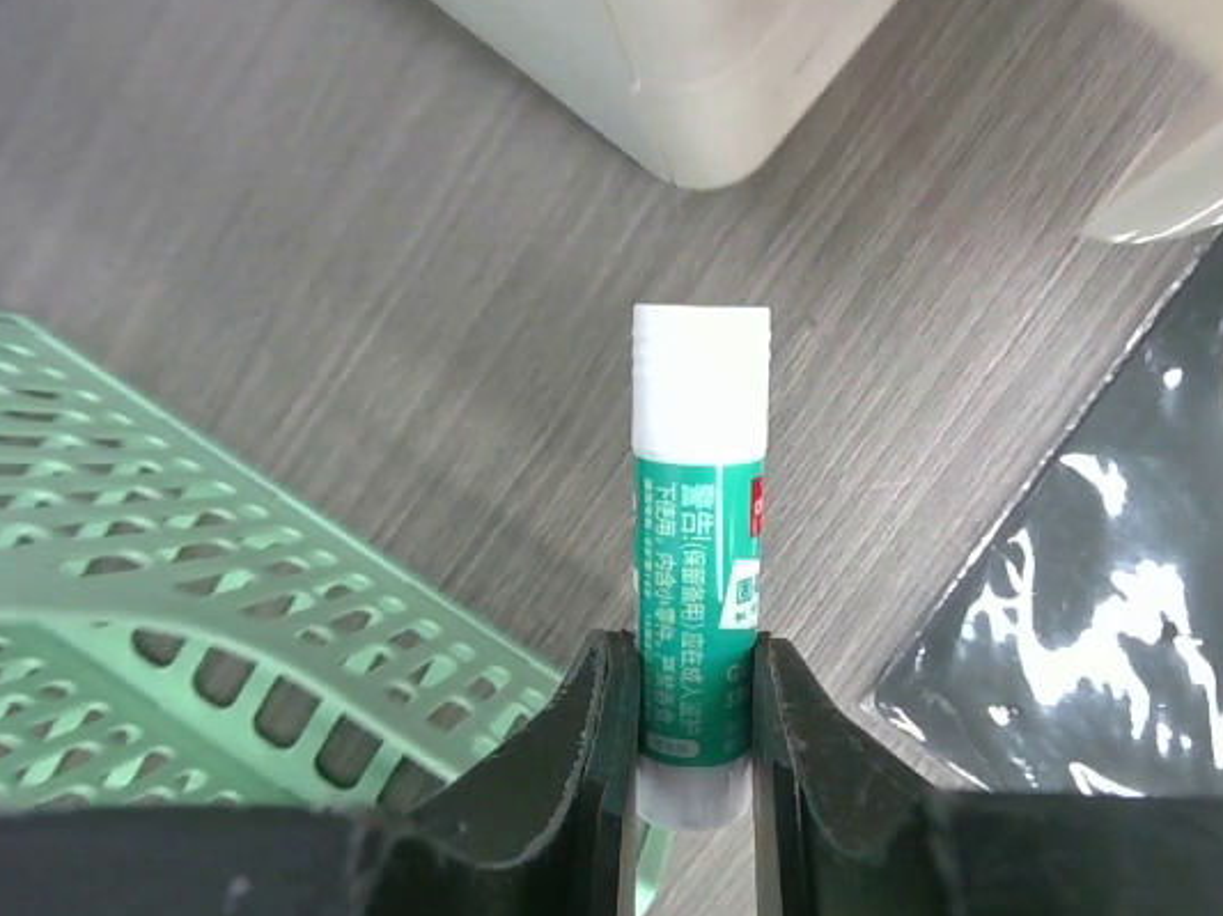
Prompt: Judging by the image, how wide do you think the glue stick is in cm?
Response: 2 cm

Prompt: Compute the real length of the glue stick. Give it in cm.
Response: 8 cm

Prompt: How far does the green tray lie from the point of view of this shot in cm?
Response: 20 cm

Prompt: Looking at this photo, what's the depth of the glue stick in cm?
Response: 12 cm

